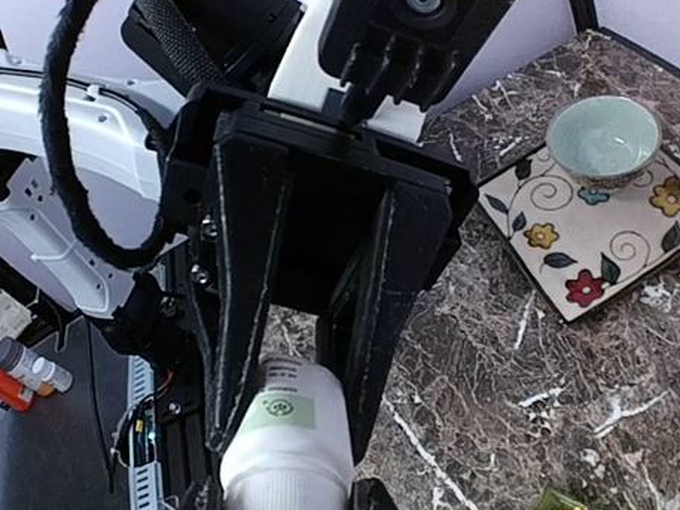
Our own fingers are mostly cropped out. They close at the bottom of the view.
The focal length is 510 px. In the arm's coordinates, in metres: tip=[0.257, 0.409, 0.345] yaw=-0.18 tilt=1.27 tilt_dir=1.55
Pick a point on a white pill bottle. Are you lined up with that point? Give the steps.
White pill bottle: at (289, 458)
Spot straight below the gripper: (285, 502)
Gap right in the picture ≈ 0.006 m
Gap up in the picture ≈ 0.006 m
Picture right, in the arm's axes = (cos(yaw), sin(yaw)) = (cos(-0.18), sin(-0.18)) = (0.984, -0.179)
Picture up, in the arm's axes = (-sin(yaw), cos(yaw)) = (0.179, 0.984)
Move = gap right × picture right + gap up × picture up = 0.006 × (0.984, -0.179) + 0.006 × (0.179, 0.984) = (0.007, 0.005) m
Goal = tip + move = (0.257, 0.409) + (0.007, 0.005) = (0.264, 0.414) m
Length of the move = √(0.007² + 0.005²) = 0.009 m
Lined up (within 0.02 m)? 0.009 < 0.02, so yes
